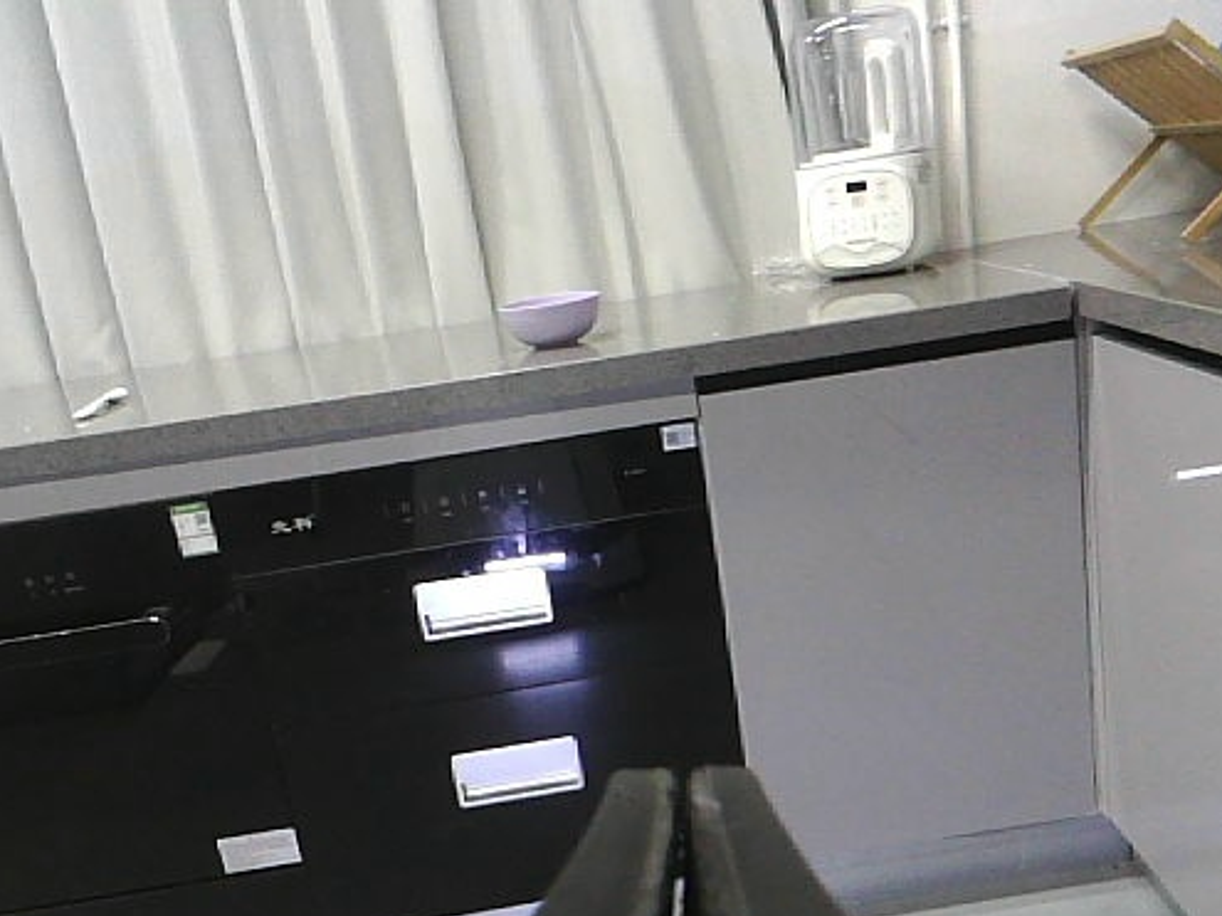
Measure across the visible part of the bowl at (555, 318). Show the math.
Actual span ≈ 11.3 cm
Opposite edges: (506, 326), (597, 313)
Span in the image = sqrt((597 - 506)^2 + (326 - 313)^2) = 92 px
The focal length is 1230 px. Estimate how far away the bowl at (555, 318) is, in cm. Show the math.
Depth = focal length * actual span / span in the image = 1230 * 11.3 / 92 = 151.1 cm
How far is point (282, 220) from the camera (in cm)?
194.4
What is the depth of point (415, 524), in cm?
147.7
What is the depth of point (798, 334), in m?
1.421
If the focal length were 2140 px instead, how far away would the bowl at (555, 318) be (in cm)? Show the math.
Depth = focal length * actual span / span in the image = 2140 * 11.3 / 92 = 262.8 cm
